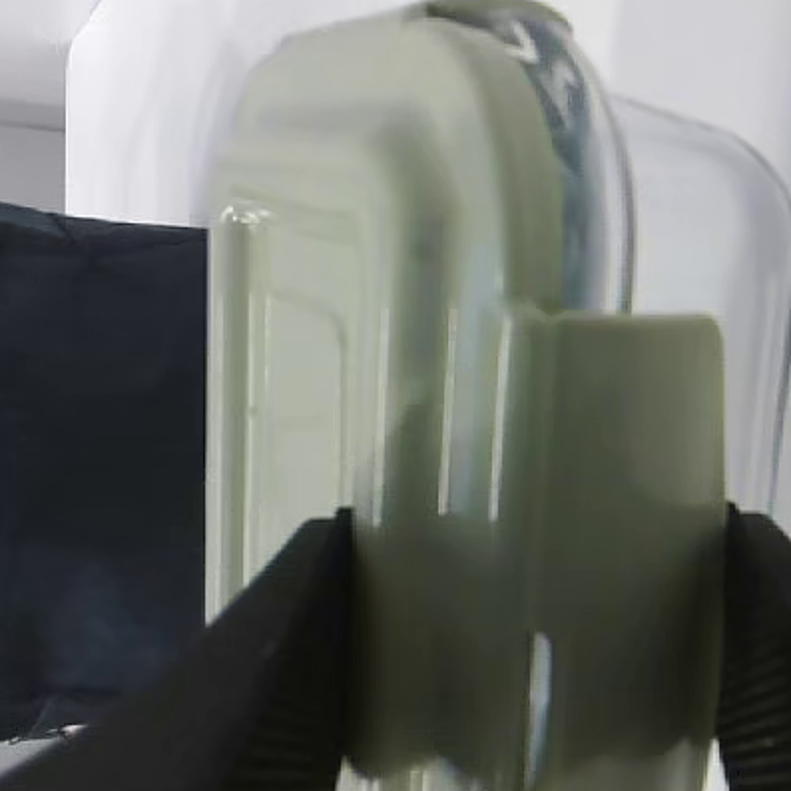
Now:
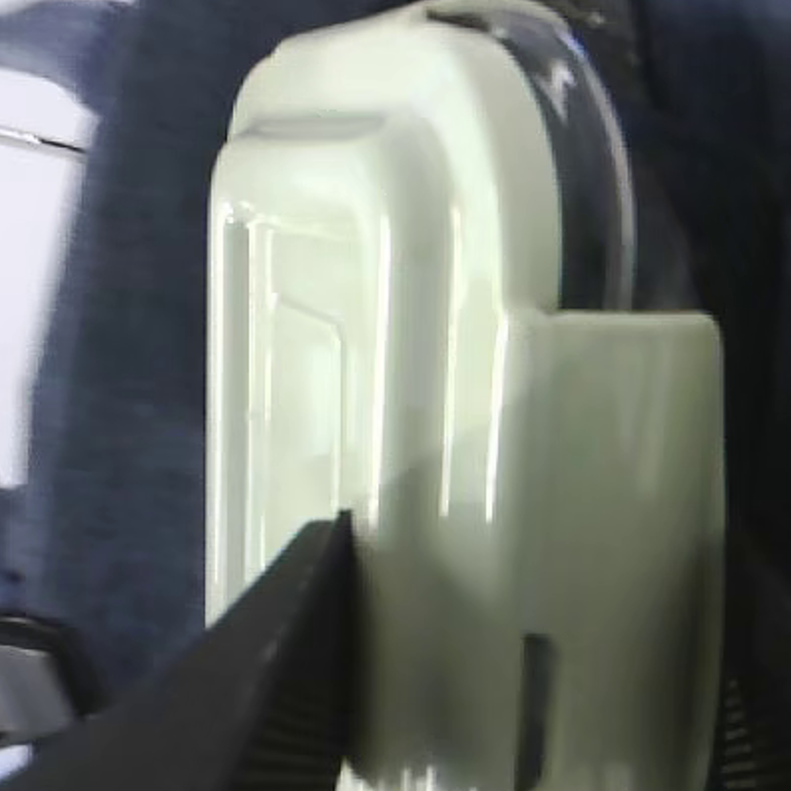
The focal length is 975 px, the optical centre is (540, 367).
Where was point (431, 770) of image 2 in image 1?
moved
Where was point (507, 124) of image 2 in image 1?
moved
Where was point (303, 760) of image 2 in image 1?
on the gripper
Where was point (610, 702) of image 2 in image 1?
moved
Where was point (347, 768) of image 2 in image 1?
moved
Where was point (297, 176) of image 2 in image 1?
moved
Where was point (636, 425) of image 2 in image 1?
moved
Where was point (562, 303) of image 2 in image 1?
moved
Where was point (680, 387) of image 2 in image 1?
moved
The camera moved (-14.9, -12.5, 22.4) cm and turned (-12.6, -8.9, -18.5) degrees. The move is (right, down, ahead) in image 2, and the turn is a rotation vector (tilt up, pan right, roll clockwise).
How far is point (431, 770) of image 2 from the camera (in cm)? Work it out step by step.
Same point in image 1: it moved, so can't triangulate
Depth by eye ≈ 10.2 cm
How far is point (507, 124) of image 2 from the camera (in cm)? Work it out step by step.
Same point in image 1: it moved, so can't triangulate
Depth by eye ≈ 9.5 cm
